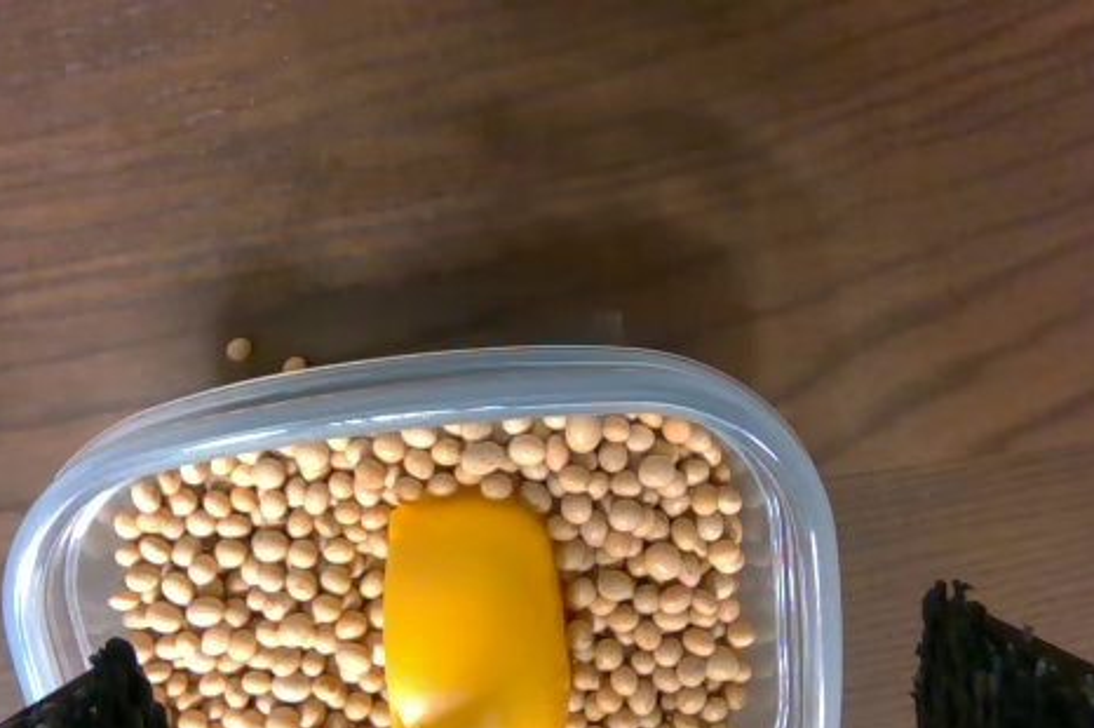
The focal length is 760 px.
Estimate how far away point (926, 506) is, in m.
0.22
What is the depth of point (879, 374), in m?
0.21
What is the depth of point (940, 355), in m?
0.21
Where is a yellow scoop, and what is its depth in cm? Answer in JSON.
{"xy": [477, 654], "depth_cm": 15.5}
